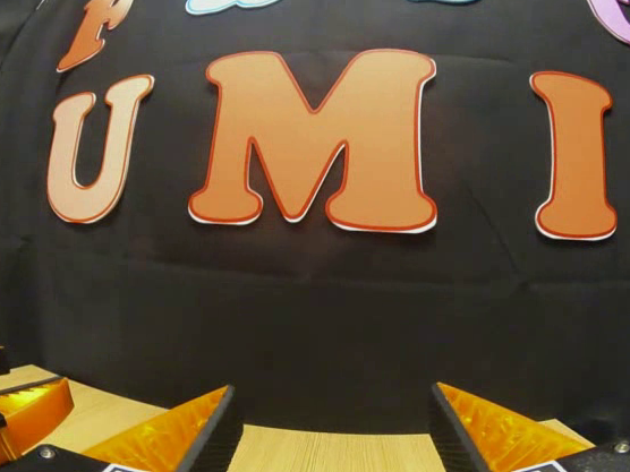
1. How distant is the spot at pixel (602, 78) from the spot at pixel (537, 131)? Answer in mm. Tell me briefly.
They're about 203 mm apart.
2. Tell me the distance between the camera and the spot at pixel (537, 131). Answer in mm. Tell me briefly.
The depth is 429 mm.
3. the depth at the spot at pixel (347, 357)? Answer in mm. Tell me briefly.
Roughly 474 mm.
4. Tell me the distance between the camera and the spot at pixel (602, 78). Answer in mm. Tell me briefly.
Roughly 403 mm.
